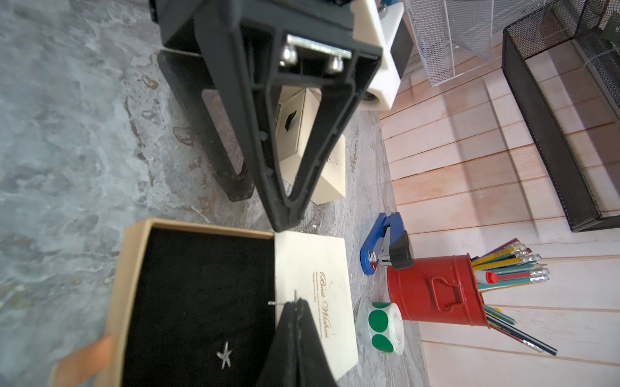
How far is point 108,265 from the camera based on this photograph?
98 mm

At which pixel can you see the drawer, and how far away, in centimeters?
(132, 268), 8.4 centimeters

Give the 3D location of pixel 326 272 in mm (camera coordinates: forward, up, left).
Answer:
(165, -58, -22)

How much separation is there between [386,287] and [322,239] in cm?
24.3

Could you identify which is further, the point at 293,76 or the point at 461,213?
the point at 461,213

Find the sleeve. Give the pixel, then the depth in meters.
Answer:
(315,268), 0.155 meters

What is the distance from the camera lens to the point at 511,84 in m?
0.442

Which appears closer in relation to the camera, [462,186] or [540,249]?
[540,249]

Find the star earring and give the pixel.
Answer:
(223, 359)

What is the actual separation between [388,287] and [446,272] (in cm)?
8.6

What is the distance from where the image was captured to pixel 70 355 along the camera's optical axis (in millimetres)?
79

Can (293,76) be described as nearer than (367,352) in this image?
Yes

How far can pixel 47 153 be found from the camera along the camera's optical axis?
0.091 meters

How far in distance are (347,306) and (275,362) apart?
128 mm

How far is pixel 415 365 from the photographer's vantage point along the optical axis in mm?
375

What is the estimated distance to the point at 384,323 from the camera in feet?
0.863

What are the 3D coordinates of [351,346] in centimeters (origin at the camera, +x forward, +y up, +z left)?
(16.6, -11.1, -4.2)

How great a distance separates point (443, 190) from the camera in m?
0.512

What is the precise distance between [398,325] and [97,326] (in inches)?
11.91

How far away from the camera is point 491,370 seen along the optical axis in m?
0.398
